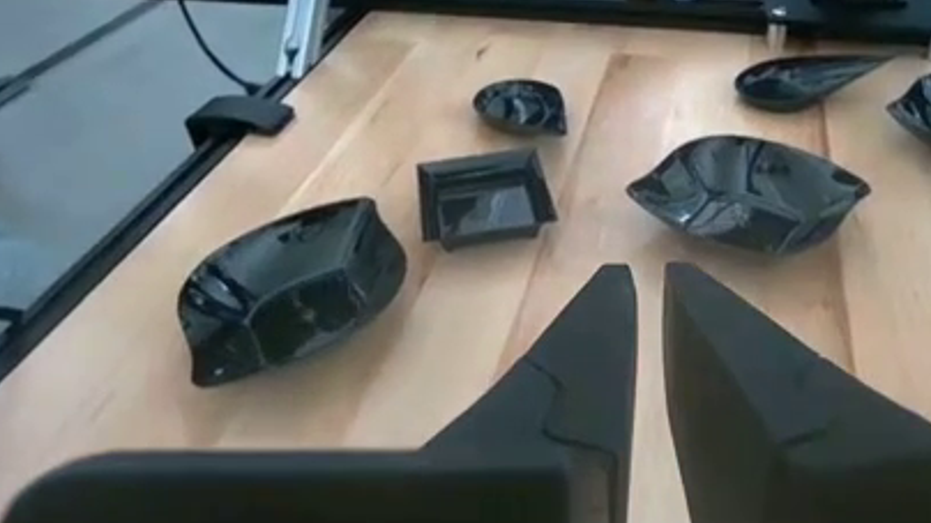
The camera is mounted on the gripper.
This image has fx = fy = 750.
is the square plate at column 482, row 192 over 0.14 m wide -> No
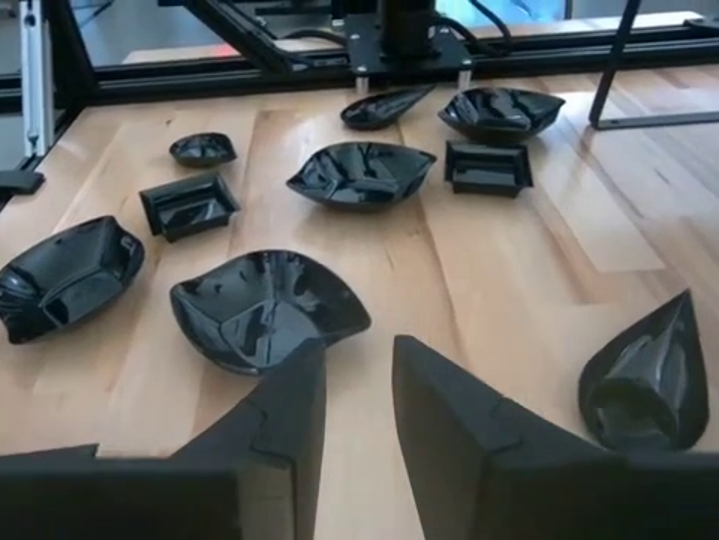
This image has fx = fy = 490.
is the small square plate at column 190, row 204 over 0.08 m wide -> No
